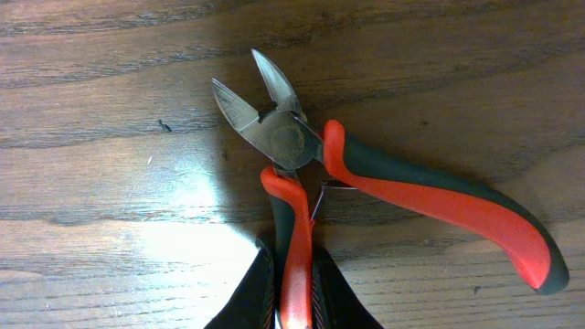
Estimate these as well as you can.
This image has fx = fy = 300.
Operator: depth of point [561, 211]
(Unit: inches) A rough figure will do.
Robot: It's roughly 3 inches from the lens.
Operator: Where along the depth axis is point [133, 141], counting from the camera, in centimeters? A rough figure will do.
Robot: Its depth is about 8 centimeters.
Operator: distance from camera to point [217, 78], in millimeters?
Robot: About 77 millimeters.
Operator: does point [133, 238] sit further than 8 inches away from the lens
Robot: No
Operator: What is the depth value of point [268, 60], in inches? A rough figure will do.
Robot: Around 3 inches.
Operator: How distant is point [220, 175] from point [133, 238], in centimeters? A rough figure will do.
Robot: It comes to 4 centimeters.
